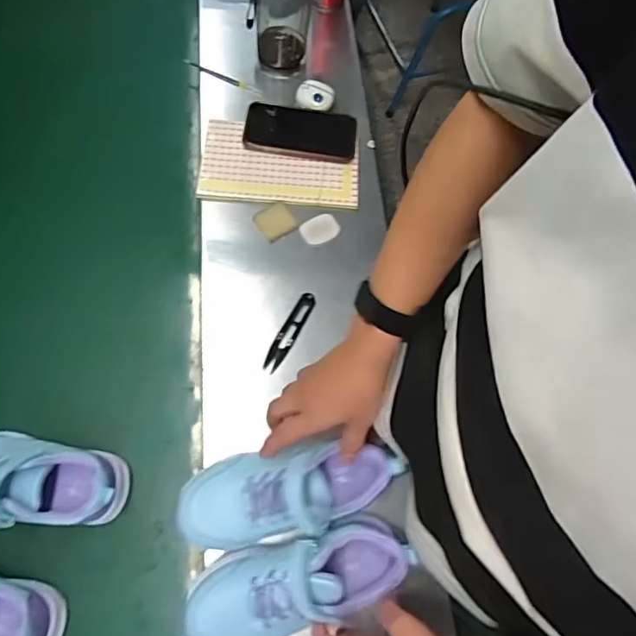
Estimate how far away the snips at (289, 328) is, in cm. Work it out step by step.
Edge pixels: (312, 294), (267, 370)
Actual size across the line of sight ~ 10.5 cm
Apparent size = sqrt((312 - 267)**2 + (370 - 294)**2) = 88 px
Focal length ~ 530 px
Distance = focal length * actual size / apparent size = 530 * 10.5 / 88 = 63.2 cm
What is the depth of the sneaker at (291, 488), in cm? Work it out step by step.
Edge pixels: (177, 513), (404, 469)
Actual size across the line of sight ~ 22.3 cm
Apparent size = sqrt((404 - 177)**2 + (513 - 469)**2) = 231 px
Distance = focal length * actual size / apparent size = 530 * 22.3 / 231 = 51.2 cm
